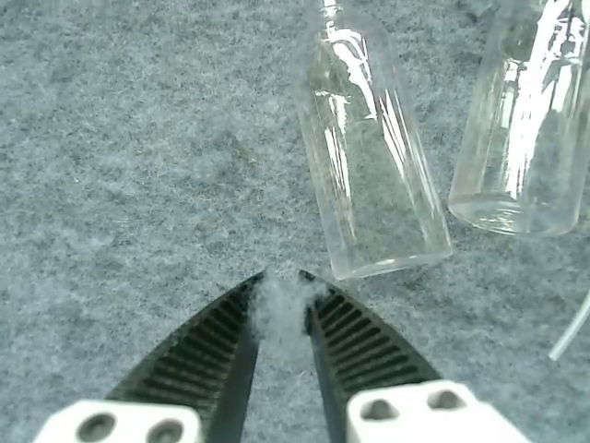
Q: distance from camera to pixel x=206, y=302 in m? Reply in plain English.
A: Estimated at 0.165 meters.
Q: Between pixel x=112, y=281 and pixel x=398, y=425, what's closest to the camera? Reply in plain English.
A: Pixel x=398, y=425, it seems.
Q: Does pixel x=274, y=99 lie beyond 0.08 meters of the camera? Answer yes or no.
A: Yes
Q: Please report the distance between the lens and pixel x=39, y=306. Give it in m. Reply in plain English.
A: Estimated at 0.165 meters.
